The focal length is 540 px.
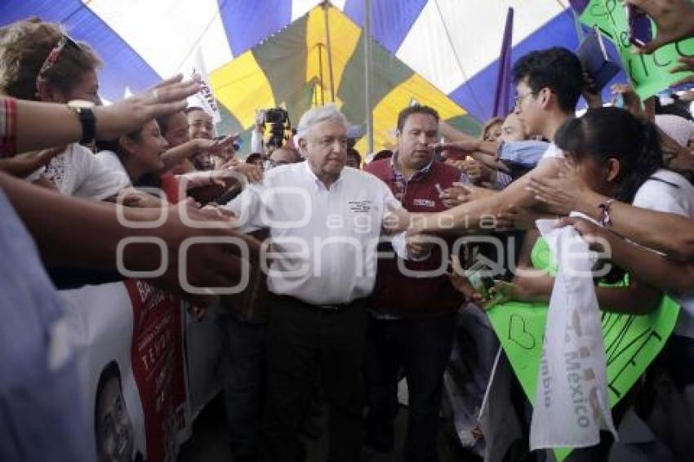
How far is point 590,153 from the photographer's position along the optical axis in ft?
5.68

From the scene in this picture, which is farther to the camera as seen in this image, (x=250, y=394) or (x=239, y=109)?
(x=239, y=109)

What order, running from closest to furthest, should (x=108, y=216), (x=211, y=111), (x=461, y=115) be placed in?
(x=108, y=216) < (x=211, y=111) < (x=461, y=115)

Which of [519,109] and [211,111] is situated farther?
[211,111]

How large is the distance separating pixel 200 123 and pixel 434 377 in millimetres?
2495

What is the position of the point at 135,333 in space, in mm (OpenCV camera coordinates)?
(-717, 348, 1836)

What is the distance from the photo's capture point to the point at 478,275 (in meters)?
2.31

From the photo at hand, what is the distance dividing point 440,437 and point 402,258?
1226 millimetres

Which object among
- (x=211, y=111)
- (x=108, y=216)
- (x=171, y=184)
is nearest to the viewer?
(x=108, y=216)

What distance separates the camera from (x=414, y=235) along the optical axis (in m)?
2.71

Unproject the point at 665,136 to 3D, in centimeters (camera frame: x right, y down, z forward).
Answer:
(127, -38, 216)

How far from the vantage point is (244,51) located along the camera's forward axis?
1058cm

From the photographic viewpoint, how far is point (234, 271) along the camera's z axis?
840 millimetres

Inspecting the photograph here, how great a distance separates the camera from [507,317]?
2193 mm

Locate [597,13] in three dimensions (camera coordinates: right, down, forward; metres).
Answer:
(1.03, -0.89, 2.22)

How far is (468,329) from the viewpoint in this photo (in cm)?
301

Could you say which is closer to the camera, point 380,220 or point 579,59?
point 579,59

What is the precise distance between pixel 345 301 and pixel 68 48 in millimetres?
1585

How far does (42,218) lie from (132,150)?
1.95 metres

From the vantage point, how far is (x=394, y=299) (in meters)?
2.87

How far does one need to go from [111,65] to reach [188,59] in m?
1.25

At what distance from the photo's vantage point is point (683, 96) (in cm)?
272

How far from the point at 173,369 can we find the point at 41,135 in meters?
1.56
